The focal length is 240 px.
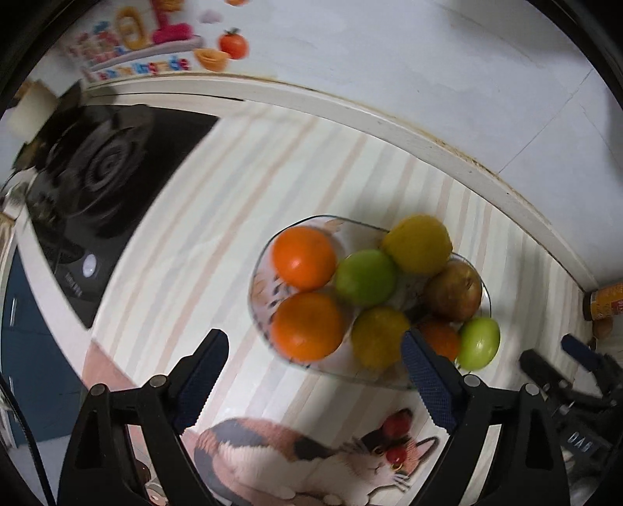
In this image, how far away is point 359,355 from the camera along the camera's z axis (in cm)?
20.0

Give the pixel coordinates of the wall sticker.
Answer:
(136,47)

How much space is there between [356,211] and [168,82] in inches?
19.26

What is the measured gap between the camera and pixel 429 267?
0.642 feet

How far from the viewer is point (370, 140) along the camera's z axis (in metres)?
0.313

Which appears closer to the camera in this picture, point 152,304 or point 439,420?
point 439,420

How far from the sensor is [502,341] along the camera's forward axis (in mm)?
243

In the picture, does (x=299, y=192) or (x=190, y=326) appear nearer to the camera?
(x=190, y=326)

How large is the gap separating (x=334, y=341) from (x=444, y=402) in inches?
5.35

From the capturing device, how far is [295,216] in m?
0.279

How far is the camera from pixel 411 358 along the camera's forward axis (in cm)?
9.8

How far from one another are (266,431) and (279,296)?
0.155 metres

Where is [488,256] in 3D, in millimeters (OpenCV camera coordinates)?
(248, -11, 273)

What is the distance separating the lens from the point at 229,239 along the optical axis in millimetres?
270

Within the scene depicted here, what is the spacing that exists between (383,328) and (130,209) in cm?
36.8

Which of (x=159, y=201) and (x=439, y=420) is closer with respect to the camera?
(x=439, y=420)

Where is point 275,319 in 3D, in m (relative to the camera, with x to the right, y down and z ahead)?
(-0.033, 0.048, 0.201)

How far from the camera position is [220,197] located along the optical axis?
0.932 feet
